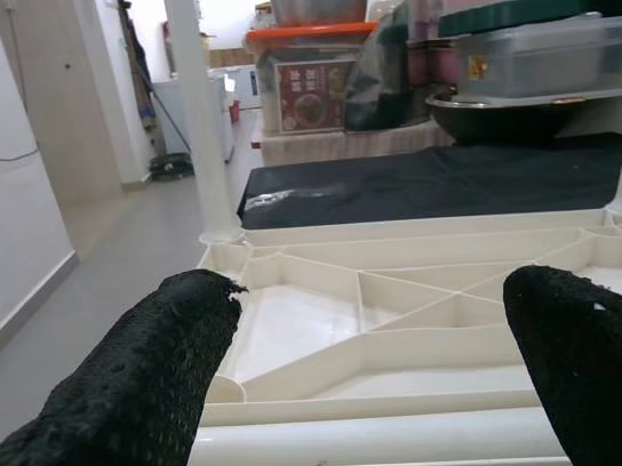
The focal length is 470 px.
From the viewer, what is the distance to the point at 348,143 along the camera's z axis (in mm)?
1339

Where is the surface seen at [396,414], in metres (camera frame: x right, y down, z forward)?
(0.049, 0.104, 0.261)

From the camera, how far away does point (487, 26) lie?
0.964 metres

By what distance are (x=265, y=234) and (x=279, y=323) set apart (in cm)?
16.0

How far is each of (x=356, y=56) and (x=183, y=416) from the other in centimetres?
132.5

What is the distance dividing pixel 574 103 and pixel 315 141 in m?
0.663

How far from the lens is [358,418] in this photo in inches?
10.10

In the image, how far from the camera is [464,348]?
315 mm

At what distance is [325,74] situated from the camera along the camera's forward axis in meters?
1.294

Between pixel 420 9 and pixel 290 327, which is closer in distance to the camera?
pixel 290 327

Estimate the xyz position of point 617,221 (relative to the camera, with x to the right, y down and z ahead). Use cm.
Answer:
(33.8, -1.3, 49.5)

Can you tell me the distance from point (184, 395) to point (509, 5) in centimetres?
105.9

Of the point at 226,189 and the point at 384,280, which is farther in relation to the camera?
the point at 226,189

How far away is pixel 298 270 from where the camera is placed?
0.472 m

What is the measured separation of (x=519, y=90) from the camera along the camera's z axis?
0.959 meters

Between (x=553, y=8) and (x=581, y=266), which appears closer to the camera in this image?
(x=581, y=266)

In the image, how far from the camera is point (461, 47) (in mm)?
1123

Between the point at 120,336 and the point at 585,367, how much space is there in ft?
0.240

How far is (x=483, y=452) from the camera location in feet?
0.752

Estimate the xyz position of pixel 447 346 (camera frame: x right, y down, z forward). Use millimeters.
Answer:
(95, 80, 317)

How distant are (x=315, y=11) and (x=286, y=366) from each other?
48.03 inches

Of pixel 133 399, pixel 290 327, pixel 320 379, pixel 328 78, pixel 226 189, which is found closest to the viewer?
pixel 133 399

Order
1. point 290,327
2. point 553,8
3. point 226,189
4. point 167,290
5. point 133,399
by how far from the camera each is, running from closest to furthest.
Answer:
1. point 133,399
2. point 167,290
3. point 290,327
4. point 226,189
5. point 553,8
